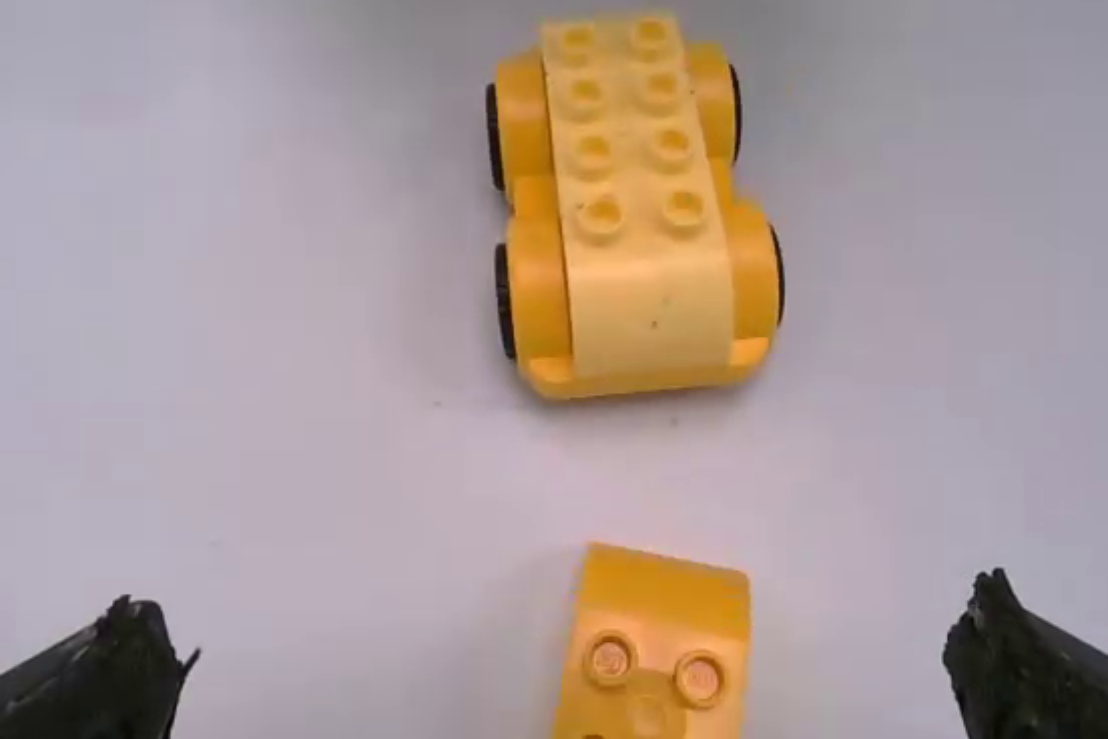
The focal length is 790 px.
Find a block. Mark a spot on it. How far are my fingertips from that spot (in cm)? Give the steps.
Where the fingertips would meet: pixel (551, 645), depth ≈ 9.5 cm
Block: pixel (647, 707), depth ≈ 13.5 cm
Forward = object depth - fingertip depth = 13.5 - 9.5 = 4.0 cm
Right of the fingertips ≈ 1.7 cm
Down from the fingertips ≈ 2.6 cm
Distance = √(forward² + right² + down²) = √(4.0² + 1.7² + 2.6²) = 5.1 cm
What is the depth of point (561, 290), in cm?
16.0
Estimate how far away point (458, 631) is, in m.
0.162
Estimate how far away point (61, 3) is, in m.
0.250
